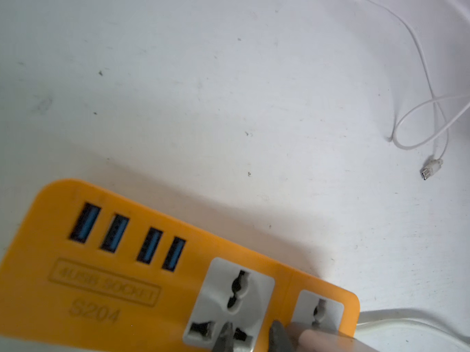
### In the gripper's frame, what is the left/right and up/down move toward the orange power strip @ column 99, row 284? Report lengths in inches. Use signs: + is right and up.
(-2.1, 1.2)

